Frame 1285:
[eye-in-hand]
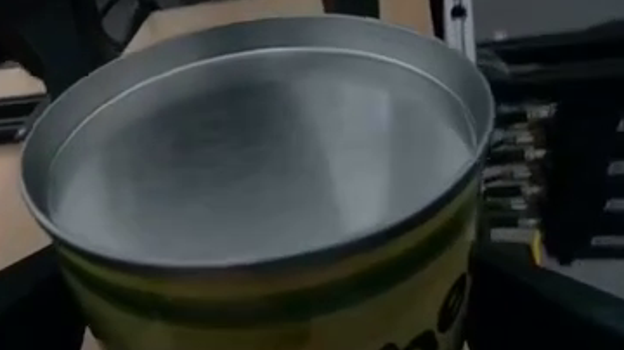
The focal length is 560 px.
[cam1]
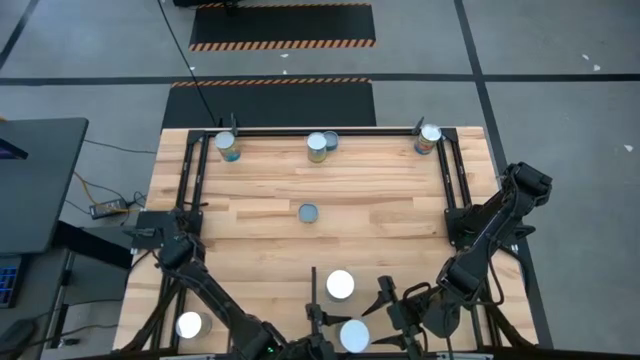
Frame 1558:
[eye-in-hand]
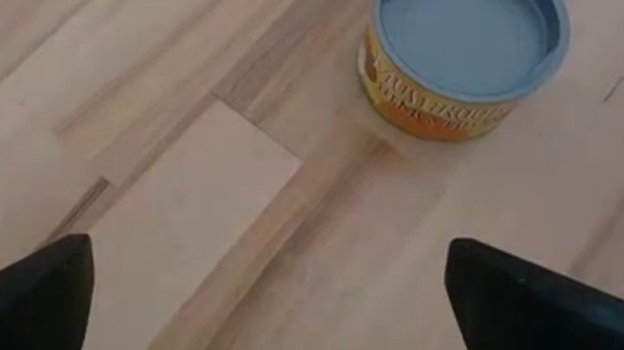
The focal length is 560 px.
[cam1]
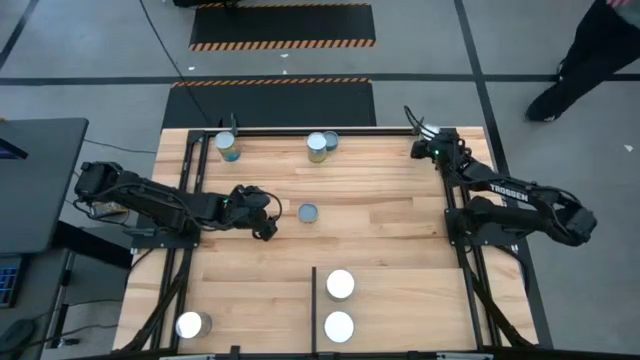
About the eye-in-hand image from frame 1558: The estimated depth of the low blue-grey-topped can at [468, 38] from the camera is 0.201m.
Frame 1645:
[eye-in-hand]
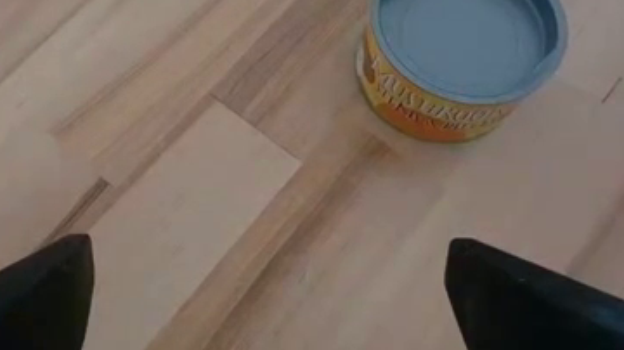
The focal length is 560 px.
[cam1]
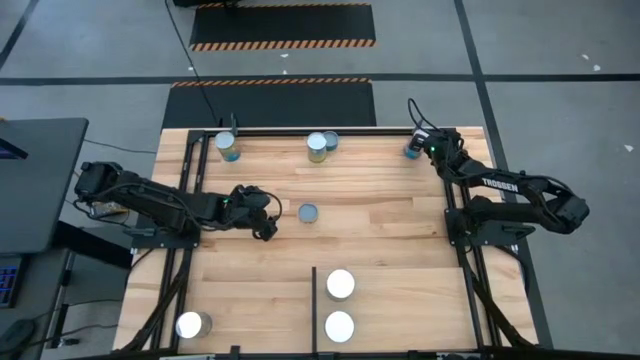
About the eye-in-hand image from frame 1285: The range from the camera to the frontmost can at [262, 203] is 0.092m.
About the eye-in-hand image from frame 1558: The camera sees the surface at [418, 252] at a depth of 0.201m.
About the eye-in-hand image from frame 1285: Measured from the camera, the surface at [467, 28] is 0.438m away.
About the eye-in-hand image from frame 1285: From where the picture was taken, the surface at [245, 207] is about 0.092m away.
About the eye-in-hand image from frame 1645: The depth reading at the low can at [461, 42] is 0.200m.
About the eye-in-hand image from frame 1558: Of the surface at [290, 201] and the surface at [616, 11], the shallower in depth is the surface at [290, 201].
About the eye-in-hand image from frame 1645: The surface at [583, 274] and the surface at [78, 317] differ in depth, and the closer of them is the surface at [78, 317].
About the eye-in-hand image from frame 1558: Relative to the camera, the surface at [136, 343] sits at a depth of 0.180m.
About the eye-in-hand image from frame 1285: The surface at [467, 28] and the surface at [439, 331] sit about 0.383m from each other.
